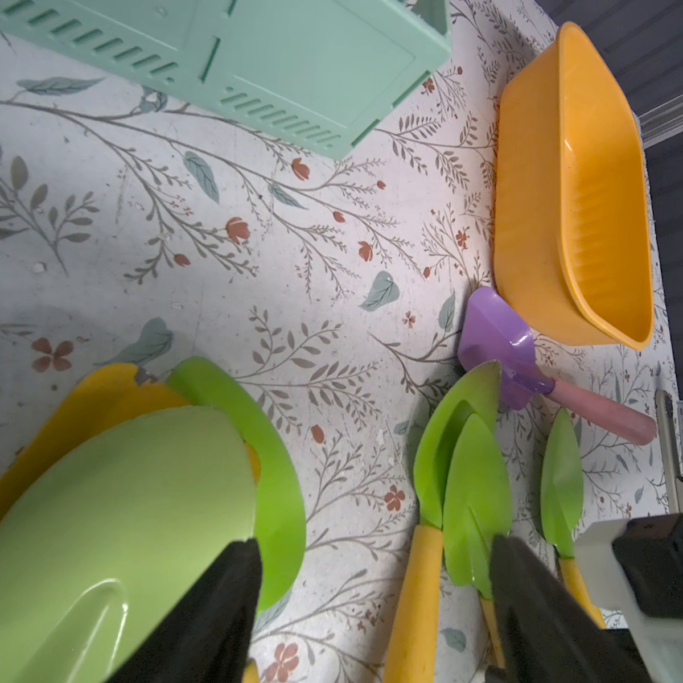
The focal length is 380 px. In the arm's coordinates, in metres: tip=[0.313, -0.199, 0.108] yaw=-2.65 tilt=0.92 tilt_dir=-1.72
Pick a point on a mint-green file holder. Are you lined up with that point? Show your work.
Mint-green file holder: pixel (274, 53)
Where the gripper would land if lowered straight down: (249, 511)
Gap right in the picture ≈ -0.017 m (as if seen from straight overhead; perspective puts the point's pixel right of the landing spot)
Gap up in the picture ≈ 0.167 m
Picture right, in the arm's axes = (cos(yaw), sin(yaw)) = (cos(-2.65), sin(-2.65)) = (-0.882, -0.472)
Picture up, in the arm's axes = (-sin(yaw), cos(yaw)) = (0.472, -0.882)
Move = gap right * picture right + gap up * picture up = -0.017 * (-0.882, -0.472) + 0.167 * (0.472, -0.882) = (0.094, -0.139) m
New position = tip + move = (0.313, -0.199) + (0.094, -0.139) = (0.407, -0.338) m
Distance to move = sqrt(0.094^2 + (-0.139)^2) = 0.168 m
Lined up (within 0.02 m)? 0.168 >= 0.02, so no
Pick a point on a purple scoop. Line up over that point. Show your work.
Purple scoop: pixel (498, 338)
Where the gripper would land if lowered straight down: (249, 511)
Gap right in the picture ≈ 0.185 m
Gap up in the picture ≈ 0.094 m
Picture right, in the arm's axes = (cos(yaw), sin(yaw)) = (cos(-2.65), sin(-2.65)) = (-0.882, -0.472)
Picture up, in the arm's axes = (-sin(yaw), cos(yaw)) = (0.472, -0.882)
Move = gap right * picture right + gap up * picture up = 0.185 * (-0.882, -0.472) + 0.094 * (0.472, -0.882) = (-0.119, -0.170) m
New position = tip + move = (0.313, -0.199) + (-0.119, -0.170) = (0.194, -0.369) m
Distance to move = sqrt((-0.119)^2 + (-0.170)^2) = 0.208 m
Lined up before moving (within 0.02 m)? 0.208 >= 0.02, so no
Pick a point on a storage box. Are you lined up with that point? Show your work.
Storage box: pixel (587, 196)
Where the gripper would land if lowered straight down: (249, 511)
Gap right in the picture ≈ 0.345 m
Gap up in the picture ≈ 0.260 m
Picture right, in the arm's axes = (cos(yaw), sin(yaw)) = (cos(-2.65), sin(-2.65)) = (-0.882, -0.472)
Picture up, in the arm's axes = (-sin(yaw), cos(yaw)) = (0.472, -0.882)
Move = gap right * picture right + gap up * picture up = 0.345 * (-0.882, -0.472) + 0.260 * (0.472, -0.882) = (-0.182, -0.392) m
New position = tip + move = (0.313, -0.199) + (-0.182, -0.392) = (0.131, -0.591) m
Distance to move = sqrt((-0.182)^2 + (-0.392)^2) = 0.432 m
Lined up (within 0.02 m)? 0.432 >= 0.02, so no
